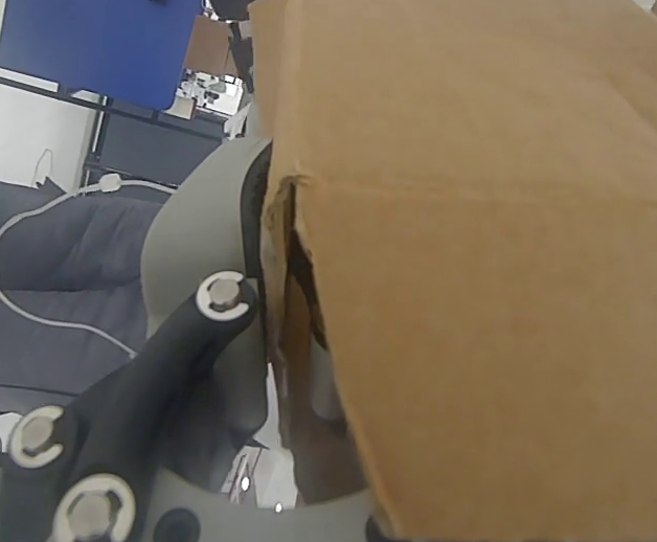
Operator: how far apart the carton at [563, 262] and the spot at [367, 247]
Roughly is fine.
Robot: Around 3 centimetres.
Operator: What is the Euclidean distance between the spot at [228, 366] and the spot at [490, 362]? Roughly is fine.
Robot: The distance is about 4 centimetres.
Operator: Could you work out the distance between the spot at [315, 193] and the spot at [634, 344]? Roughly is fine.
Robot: I get 5 centimetres.
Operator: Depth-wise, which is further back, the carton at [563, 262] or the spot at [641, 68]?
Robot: The spot at [641, 68] is further away.
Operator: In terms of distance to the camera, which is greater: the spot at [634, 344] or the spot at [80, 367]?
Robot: The farther one is the spot at [80, 367].
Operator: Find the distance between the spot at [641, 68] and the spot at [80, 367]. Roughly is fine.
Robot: It comes to 85 centimetres.
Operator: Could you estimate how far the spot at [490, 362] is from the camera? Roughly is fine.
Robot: Somewhere near 7 centimetres.
